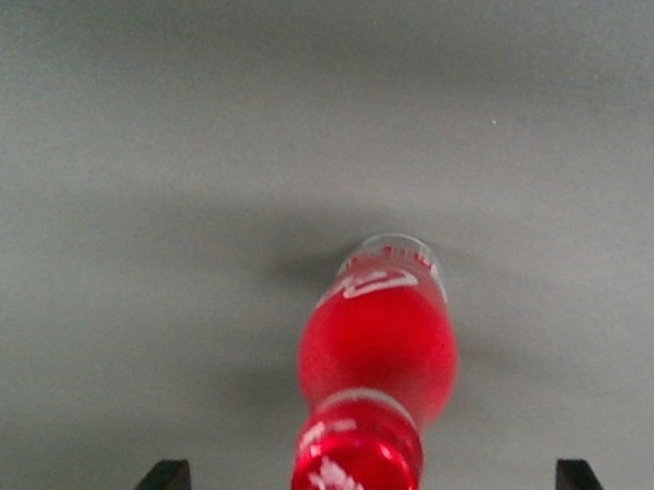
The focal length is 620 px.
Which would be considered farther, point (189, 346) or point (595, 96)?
point (189, 346)

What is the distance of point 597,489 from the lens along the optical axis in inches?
4.37

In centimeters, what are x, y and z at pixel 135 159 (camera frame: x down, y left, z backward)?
(-4.0, 8.8, -30.3)

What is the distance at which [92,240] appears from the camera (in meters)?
0.31

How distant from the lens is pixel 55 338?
32.4 centimetres

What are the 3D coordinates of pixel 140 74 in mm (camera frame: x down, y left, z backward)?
(-78, 84, -296)

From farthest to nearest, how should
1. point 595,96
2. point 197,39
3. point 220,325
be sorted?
point 220,325 > point 197,39 > point 595,96

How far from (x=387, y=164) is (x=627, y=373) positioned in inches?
6.20

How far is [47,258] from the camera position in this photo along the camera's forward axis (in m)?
0.32

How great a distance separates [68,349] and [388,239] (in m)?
0.17

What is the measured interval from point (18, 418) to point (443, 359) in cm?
25.6

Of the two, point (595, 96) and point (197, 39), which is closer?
point (595, 96)

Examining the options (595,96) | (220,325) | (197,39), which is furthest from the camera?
(220,325)

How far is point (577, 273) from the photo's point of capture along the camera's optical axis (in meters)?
0.28

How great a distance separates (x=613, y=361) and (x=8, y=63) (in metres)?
0.32

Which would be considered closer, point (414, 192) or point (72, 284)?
point (414, 192)

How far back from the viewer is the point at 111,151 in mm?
304

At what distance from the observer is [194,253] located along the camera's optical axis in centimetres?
30.7

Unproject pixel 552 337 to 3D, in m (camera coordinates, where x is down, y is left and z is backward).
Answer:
(0.045, -0.110, -0.291)

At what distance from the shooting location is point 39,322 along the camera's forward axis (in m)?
0.32

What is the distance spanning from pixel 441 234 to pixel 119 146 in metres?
0.16

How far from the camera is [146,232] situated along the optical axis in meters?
0.31

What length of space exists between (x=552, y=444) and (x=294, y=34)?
23.5 centimetres
